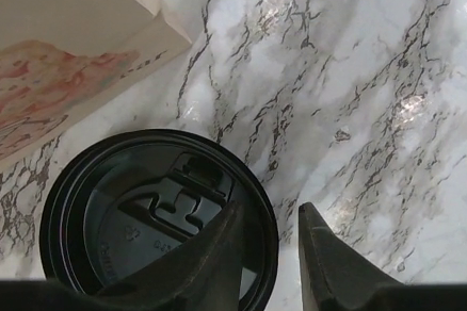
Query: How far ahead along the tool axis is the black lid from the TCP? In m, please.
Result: 0.015 meters
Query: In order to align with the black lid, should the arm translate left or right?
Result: left
